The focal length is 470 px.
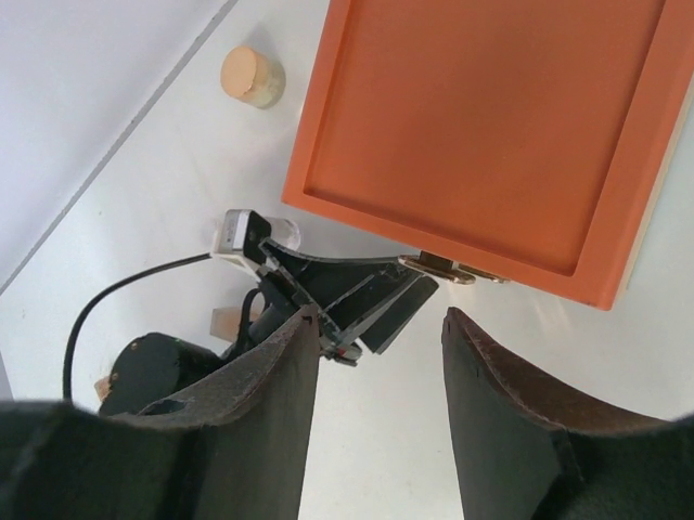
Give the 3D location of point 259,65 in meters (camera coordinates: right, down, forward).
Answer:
(-0.091, -0.206, 0.504)

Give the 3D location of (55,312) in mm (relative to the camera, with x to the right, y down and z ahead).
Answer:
(-476, 87, 804)

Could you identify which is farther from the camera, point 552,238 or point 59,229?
point 59,229

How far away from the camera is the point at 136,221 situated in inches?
27.04

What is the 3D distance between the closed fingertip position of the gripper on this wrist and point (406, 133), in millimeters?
95

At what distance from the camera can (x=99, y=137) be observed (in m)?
0.712

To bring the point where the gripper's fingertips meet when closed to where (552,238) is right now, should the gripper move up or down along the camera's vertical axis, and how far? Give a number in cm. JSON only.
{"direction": "up", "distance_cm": 2.5}

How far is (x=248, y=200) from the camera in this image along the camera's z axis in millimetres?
561

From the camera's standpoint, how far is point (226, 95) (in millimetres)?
588

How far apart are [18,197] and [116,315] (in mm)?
247

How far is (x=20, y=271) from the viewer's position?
0.877m

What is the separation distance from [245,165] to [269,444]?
51.5 centimetres

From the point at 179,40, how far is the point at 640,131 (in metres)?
0.616

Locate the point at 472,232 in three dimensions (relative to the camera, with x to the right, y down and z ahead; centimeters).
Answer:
(5.1, -1.1, 18.8)

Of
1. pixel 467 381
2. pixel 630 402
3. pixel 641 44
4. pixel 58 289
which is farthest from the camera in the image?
pixel 58 289

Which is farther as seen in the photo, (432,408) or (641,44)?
(432,408)

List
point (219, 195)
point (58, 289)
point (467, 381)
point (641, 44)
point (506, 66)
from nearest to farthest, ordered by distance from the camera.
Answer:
1. point (467, 381)
2. point (641, 44)
3. point (506, 66)
4. point (219, 195)
5. point (58, 289)

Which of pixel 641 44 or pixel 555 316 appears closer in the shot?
pixel 641 44

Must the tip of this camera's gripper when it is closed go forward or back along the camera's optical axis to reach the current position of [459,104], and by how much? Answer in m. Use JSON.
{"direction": "forward", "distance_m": 0.044}

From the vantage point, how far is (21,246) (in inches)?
33.69

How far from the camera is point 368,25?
21.9 centimetres

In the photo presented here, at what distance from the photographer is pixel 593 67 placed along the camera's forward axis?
0.164 m

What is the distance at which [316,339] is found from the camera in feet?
0.450

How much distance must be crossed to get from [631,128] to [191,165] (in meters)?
0.559

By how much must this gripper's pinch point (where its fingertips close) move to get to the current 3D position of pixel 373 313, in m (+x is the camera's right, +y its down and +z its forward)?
(0.008, 0.021, 0.180)

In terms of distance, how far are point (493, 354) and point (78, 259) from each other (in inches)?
31.82

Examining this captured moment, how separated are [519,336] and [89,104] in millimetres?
625
